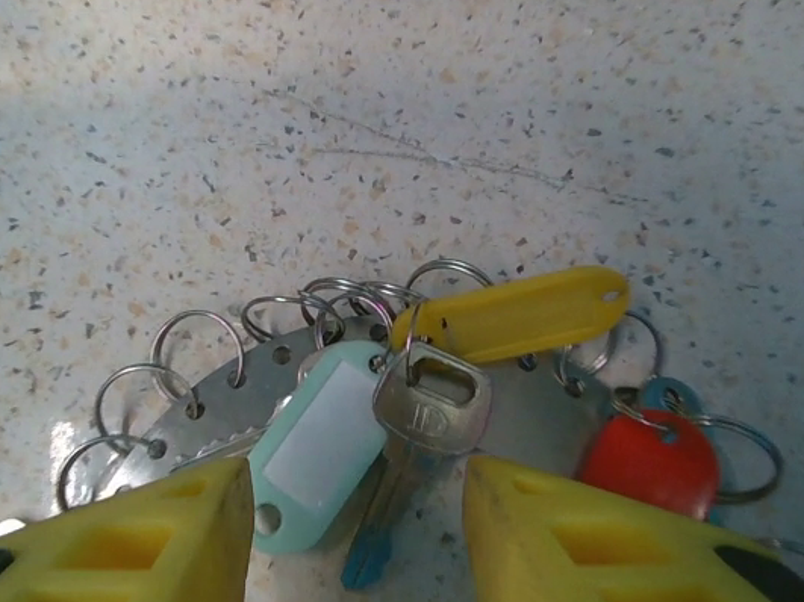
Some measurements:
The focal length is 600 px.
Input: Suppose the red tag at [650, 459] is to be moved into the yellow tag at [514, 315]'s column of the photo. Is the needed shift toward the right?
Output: no
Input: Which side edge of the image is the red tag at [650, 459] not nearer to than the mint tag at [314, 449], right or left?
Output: left
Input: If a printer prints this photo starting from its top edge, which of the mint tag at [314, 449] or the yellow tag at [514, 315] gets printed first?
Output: the yellow tag
